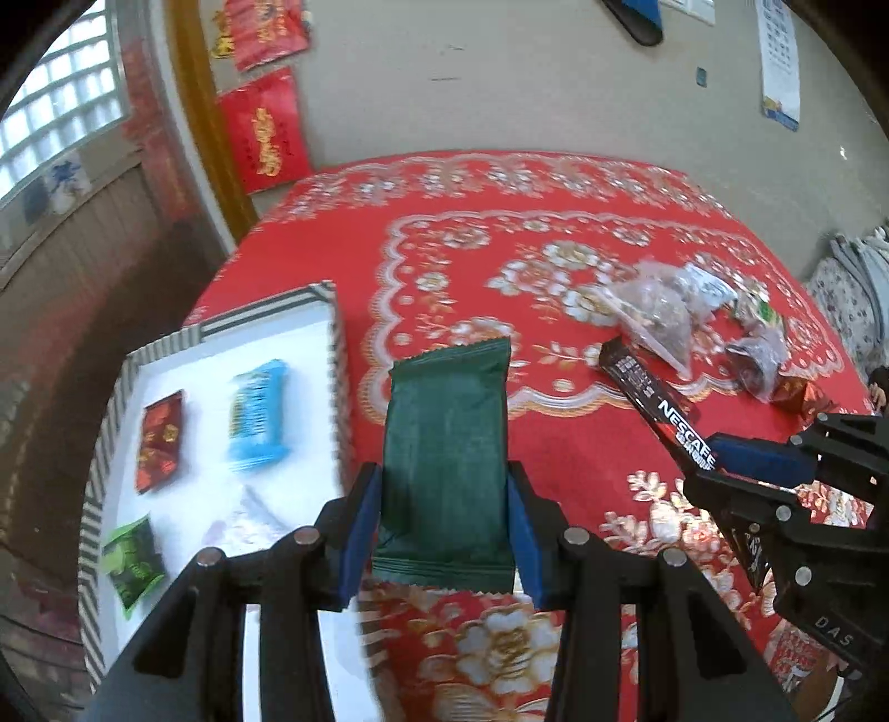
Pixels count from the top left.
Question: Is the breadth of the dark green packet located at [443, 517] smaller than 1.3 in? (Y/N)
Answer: N

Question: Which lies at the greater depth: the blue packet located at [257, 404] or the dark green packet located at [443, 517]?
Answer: the blue packet

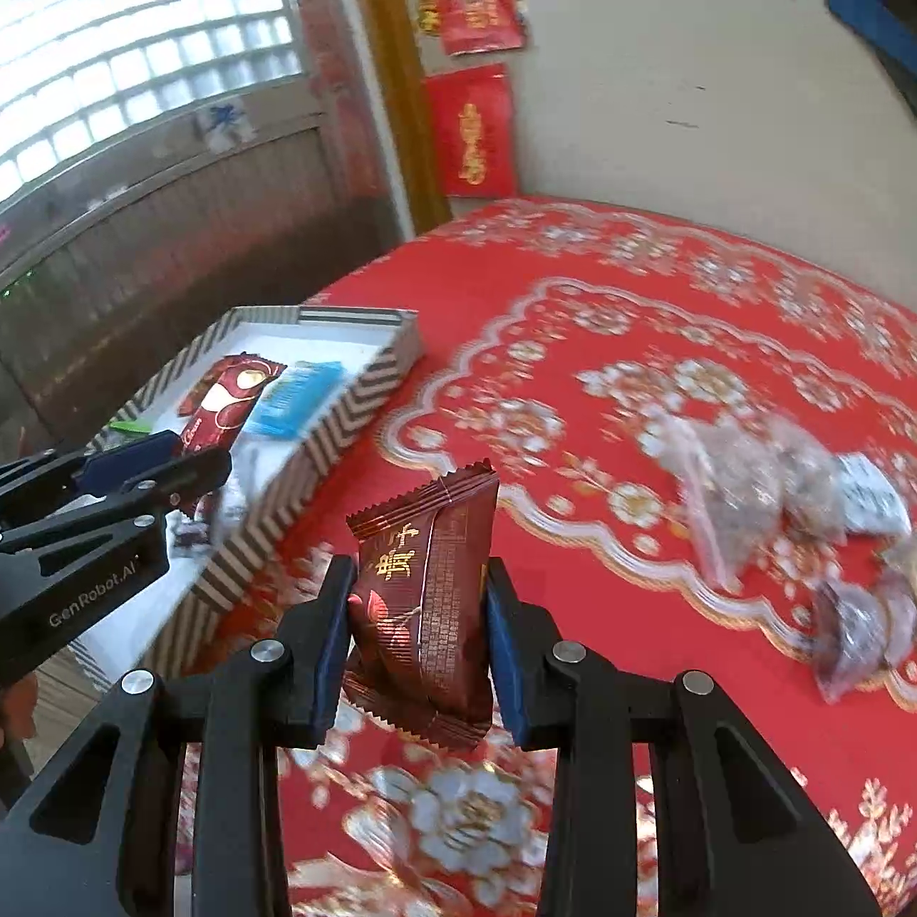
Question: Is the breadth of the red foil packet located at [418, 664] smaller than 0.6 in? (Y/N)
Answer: N

